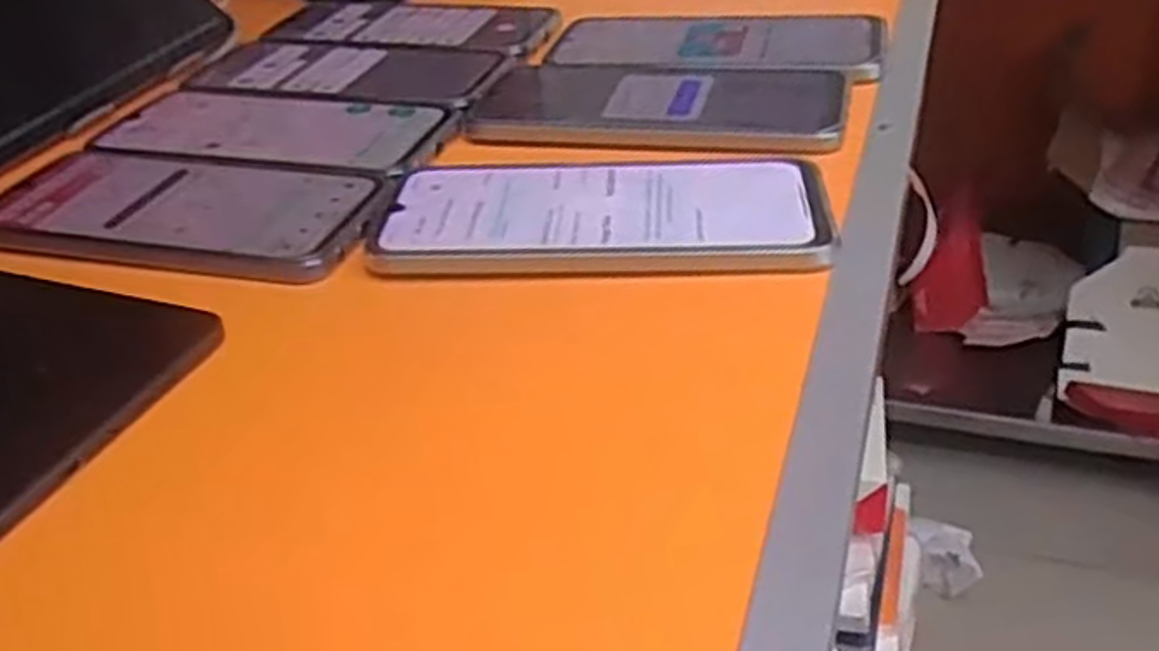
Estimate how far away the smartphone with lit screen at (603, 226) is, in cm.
41.4
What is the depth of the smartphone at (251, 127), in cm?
51.3
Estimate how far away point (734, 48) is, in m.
0.56
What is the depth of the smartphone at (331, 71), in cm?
57.8
